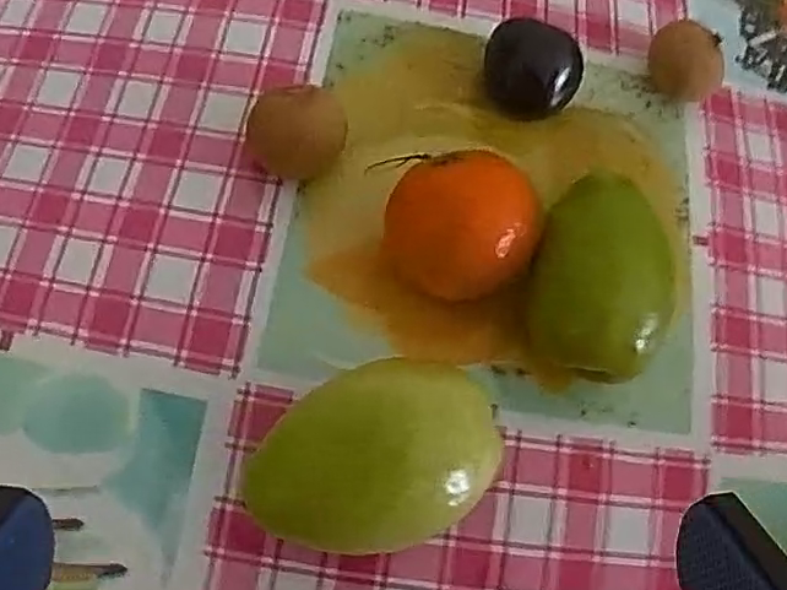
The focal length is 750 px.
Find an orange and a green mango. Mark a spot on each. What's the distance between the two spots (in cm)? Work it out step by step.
Orange: at (465, 214), depth ≈ 16.5 cm
Green mango: at (601, 280), depth ≈ 16.2 cm
Offset across the image ≈ 3.4 cm
Depth offset = 16.5 − 16.2 = 0.3 cm
Distance = √(offset across the image² + depth offset²) = √(3.4² + 0.3²) = 3.4 cm
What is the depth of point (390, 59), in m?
0.217
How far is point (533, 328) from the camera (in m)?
0.169
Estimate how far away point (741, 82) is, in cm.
22.8
